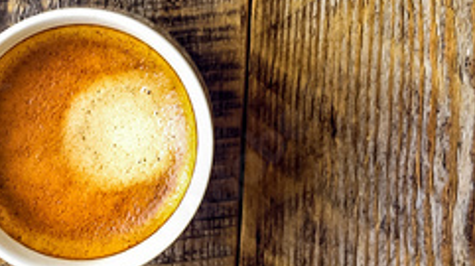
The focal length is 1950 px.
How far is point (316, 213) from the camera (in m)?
0.51
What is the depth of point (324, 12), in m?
0.51
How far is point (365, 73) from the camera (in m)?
0.51
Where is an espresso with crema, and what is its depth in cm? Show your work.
Position in the image: (81, 142)
Opposite edges: (40, 251), (121, 34)
Span in pixels = sqrt((121 - 40)^2 + (251 - 34)^2) = 232 px
True span ≈ 5.8 cm
Depth = focal length * true span / span in pixels = 1950 * 5.8 / 232 = 48.8 cm
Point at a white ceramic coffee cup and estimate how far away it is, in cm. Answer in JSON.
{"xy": [115, 263], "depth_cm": 46.5}
